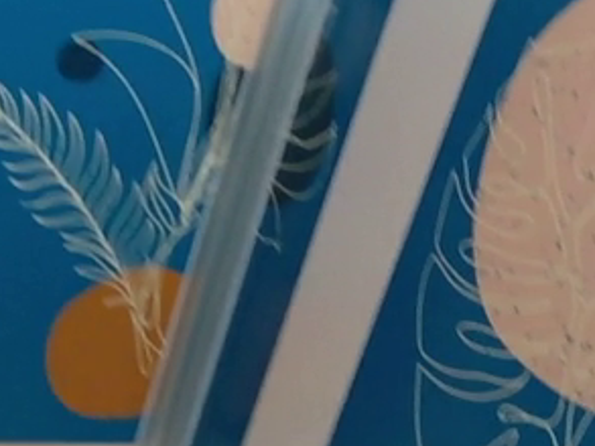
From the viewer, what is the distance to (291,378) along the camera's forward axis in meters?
0.613

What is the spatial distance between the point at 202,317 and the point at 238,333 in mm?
52

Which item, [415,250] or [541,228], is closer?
[541,228]

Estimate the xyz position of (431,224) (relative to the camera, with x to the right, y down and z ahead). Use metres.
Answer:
(0.084, 0.001, 0.493)

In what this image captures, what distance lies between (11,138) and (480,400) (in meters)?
0.418

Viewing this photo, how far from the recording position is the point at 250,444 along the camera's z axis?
653mm

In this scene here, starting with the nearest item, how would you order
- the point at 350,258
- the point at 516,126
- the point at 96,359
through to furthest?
1. the point at 516,126
2. the point at 350,258
3. the point at 96,359

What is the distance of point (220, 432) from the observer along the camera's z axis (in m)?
0.707

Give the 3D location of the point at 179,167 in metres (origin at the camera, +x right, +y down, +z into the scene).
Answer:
(-0.101, -0.048, 0.703)

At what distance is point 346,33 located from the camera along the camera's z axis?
2.061 ft

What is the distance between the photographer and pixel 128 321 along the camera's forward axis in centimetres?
73.8

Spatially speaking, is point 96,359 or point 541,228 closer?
point 541,228

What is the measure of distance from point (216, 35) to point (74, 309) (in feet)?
0.879

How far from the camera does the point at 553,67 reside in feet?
1.386

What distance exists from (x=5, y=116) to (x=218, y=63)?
17.4 cm

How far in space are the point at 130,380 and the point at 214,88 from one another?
28.8cm

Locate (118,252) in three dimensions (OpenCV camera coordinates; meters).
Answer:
(-0.155, 0.026, 0.709)

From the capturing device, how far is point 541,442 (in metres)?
0.384

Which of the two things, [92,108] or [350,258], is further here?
[92,108]

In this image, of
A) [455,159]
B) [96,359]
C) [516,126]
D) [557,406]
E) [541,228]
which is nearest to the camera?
[557,406]

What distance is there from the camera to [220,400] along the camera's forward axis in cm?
71.8

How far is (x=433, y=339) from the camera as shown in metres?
0.471

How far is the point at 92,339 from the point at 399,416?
0.347 meters
